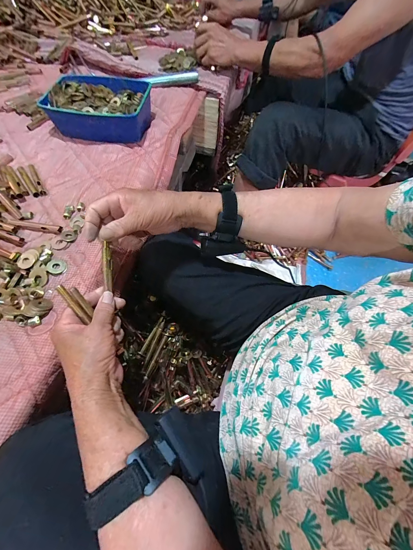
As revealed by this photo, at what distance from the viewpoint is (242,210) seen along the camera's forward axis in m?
0.339

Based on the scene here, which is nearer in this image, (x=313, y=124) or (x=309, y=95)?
(x=313, y=124)

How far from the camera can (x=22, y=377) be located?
0.290m

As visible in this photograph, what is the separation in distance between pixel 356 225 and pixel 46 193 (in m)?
0.510

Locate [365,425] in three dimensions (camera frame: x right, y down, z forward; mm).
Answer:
(132, 125, 196)

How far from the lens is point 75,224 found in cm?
39.8

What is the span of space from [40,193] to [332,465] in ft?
1.810

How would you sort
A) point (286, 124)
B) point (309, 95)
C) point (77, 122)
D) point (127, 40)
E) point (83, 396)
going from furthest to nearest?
point (309, 95) > point (127, 40) > point (286, 124) > point (77, 122) > point (83, 396)

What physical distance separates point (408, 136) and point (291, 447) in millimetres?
1001

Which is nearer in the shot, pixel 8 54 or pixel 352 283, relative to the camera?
pixel 8 54

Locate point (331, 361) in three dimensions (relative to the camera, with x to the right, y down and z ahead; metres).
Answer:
(0.129, 0.089, 0.244)

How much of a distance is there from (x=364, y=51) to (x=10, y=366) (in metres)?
1.039

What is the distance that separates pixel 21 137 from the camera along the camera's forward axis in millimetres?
504

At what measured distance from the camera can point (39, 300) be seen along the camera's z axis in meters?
0.334

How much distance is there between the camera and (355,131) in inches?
28.59

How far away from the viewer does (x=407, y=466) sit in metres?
0.158

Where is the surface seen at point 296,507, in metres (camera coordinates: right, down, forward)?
(0.068, 0.176, 0.179)

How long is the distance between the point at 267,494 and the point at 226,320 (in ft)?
0.746

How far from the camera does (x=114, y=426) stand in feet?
0.739

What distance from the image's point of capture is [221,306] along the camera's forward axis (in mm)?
401

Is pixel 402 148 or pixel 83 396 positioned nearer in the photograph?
pixel 83 396

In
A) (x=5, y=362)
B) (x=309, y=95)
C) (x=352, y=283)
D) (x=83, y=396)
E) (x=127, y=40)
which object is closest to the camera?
(x=83, y=396)

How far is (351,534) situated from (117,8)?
4.197 ft
